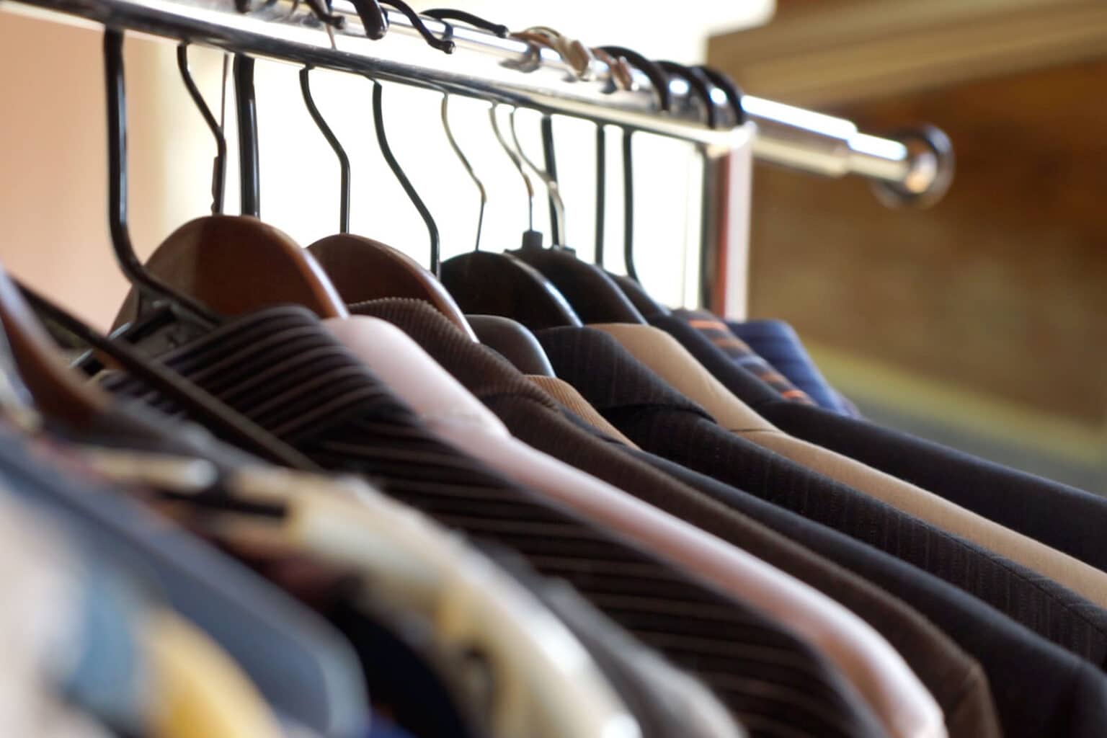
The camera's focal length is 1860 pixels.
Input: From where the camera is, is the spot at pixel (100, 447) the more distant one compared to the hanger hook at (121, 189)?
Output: no
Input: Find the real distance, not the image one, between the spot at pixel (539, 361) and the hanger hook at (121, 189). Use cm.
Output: 16.5
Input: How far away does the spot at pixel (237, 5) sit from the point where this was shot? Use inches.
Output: 26.3
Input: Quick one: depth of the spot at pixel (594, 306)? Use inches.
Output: 30.4
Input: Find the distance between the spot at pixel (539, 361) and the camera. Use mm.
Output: 682
